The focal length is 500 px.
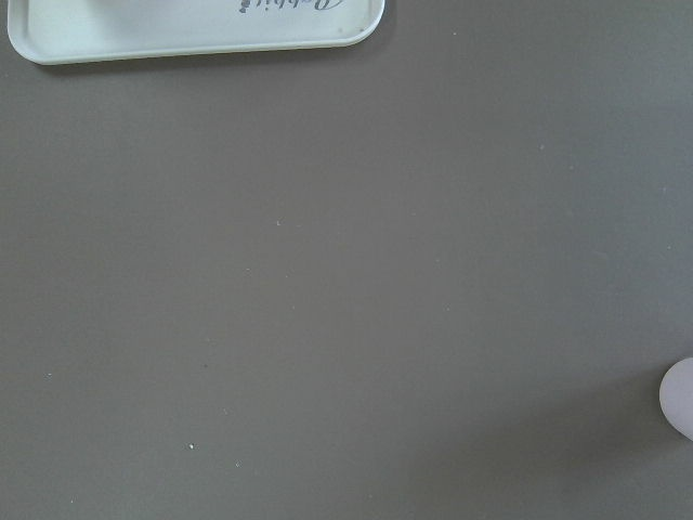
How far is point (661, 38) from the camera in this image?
15.09 inches

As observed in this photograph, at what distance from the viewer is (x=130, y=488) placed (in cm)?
37.9

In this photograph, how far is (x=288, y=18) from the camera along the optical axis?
39.9cm

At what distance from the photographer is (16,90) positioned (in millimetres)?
413

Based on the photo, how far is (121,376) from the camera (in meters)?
0.387

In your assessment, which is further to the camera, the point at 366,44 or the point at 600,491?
the point at 366,44

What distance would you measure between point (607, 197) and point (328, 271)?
21.6cm

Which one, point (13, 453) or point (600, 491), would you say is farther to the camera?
point (13, 453)

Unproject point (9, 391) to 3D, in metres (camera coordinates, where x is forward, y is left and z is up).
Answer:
(0.392, 0.264, -0.101)

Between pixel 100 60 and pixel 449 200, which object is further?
pixel 100 60

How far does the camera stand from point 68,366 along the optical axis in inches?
15.38

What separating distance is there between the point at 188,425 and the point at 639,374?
0.334 m

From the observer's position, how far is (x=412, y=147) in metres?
0.388

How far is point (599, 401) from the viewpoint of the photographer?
364 mm

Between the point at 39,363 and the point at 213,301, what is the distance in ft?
0.479

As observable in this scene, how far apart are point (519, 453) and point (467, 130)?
0.796 ft

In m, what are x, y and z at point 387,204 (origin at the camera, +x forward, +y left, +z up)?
(0.386, -0.031, 0.045)

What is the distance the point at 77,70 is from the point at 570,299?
429 millimetres

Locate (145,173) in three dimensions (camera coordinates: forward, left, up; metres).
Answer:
(0.400, 0.160, 0.071)

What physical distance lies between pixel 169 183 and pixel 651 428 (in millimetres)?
404

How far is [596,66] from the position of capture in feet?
1.262
